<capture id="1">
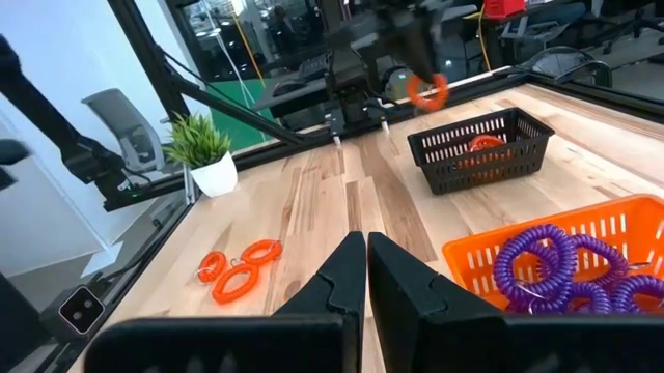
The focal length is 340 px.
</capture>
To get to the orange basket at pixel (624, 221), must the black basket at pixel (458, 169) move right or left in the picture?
right
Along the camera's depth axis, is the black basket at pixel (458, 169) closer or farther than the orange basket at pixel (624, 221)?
farther
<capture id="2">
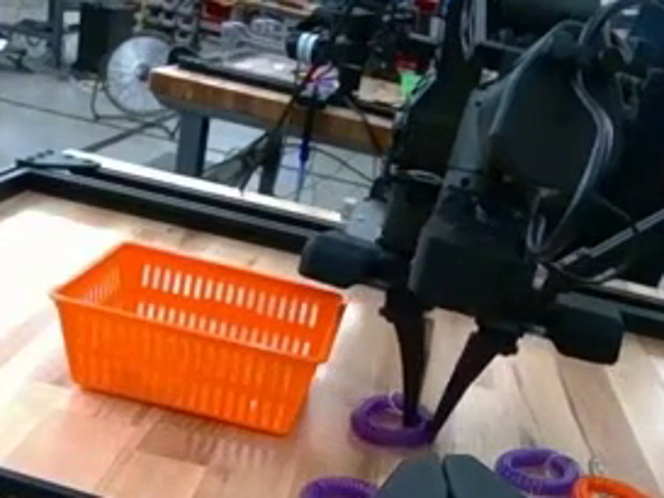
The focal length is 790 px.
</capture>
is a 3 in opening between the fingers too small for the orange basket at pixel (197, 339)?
Yep
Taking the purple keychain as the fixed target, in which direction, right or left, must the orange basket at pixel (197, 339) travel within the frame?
right
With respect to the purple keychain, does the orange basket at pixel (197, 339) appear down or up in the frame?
up
